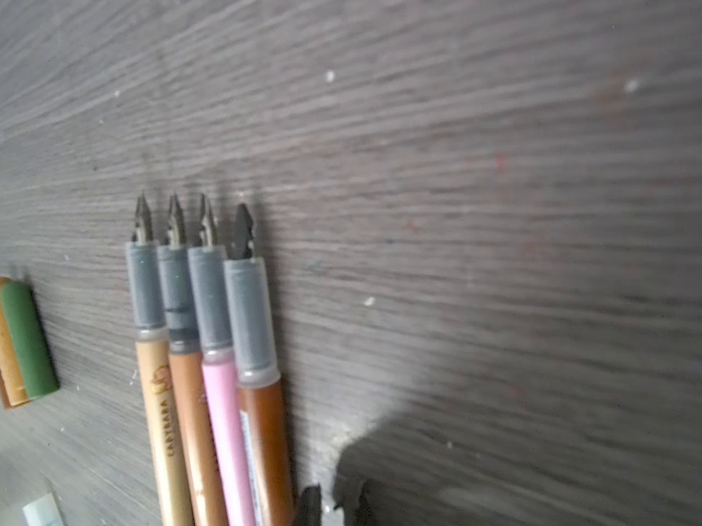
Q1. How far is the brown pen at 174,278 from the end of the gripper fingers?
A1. Around 7.4 centimeters, I'd say.

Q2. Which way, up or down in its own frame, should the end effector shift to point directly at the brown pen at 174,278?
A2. Move up.

